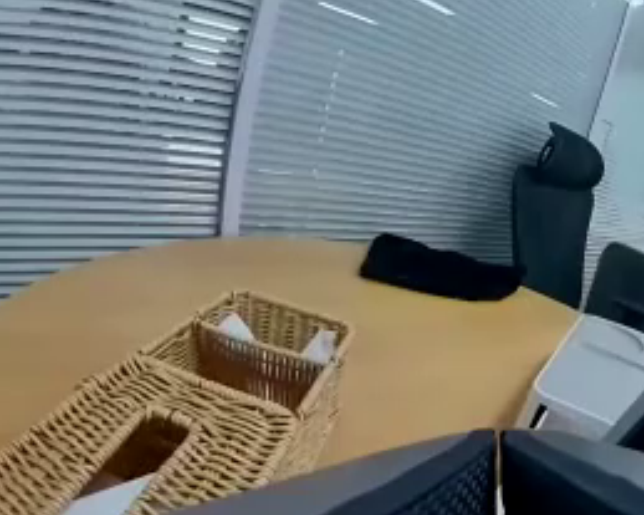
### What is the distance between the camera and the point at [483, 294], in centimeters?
63.0

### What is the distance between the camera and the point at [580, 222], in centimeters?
96.0

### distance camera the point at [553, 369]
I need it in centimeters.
29.9

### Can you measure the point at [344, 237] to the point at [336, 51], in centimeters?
39.3

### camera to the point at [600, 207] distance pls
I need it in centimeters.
121.4

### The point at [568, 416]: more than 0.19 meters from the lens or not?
Yes

